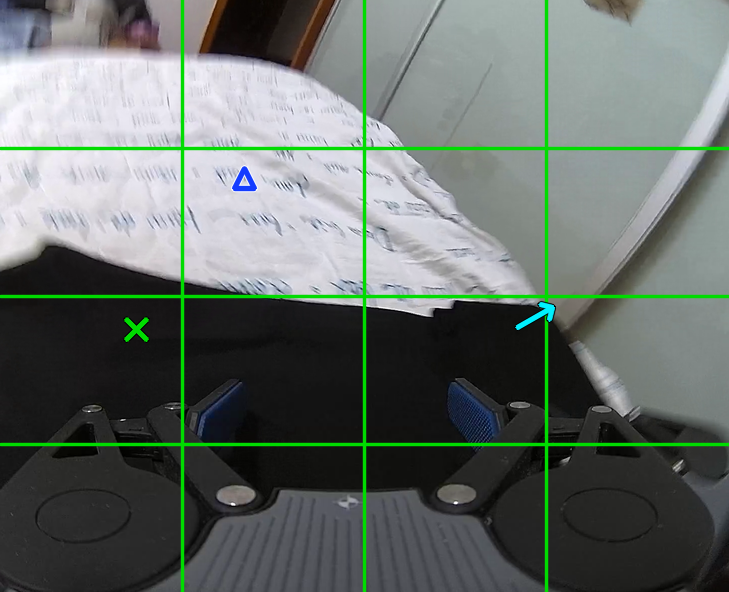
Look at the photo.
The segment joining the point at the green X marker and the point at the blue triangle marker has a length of 0.19 metres.
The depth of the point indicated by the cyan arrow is 0.60 metres.
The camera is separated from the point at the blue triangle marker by 0.31 metres.
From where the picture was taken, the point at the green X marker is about 0.15 metres away.
